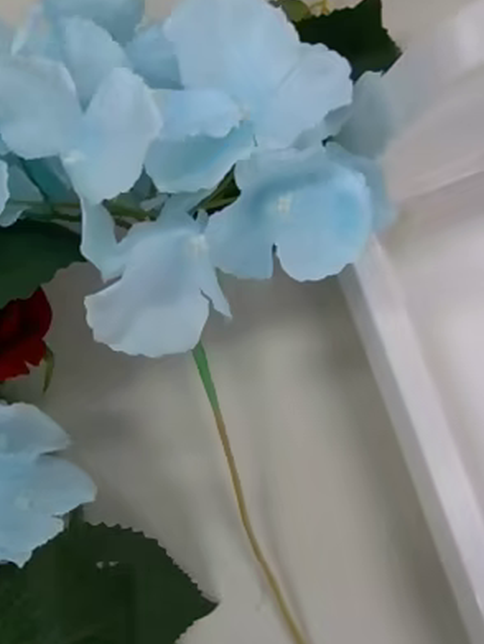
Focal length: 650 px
the spot at pixel 116,341 camera range: 18.3 cm.
measured distance the spot at pixel 185,457 to the spot at pixel 117,68: 16.5 cm.
the spot at pixel 185,457 camera distance: 27.6 cm.
the spot at pixel 2,7 / the spot at pixel 116,341 distance: 18.0 cm.
the spot at pixel 254,312 observed depth: 27.3 cm.
camera depth of the spot at pixel 117,68: 16.5 cm.
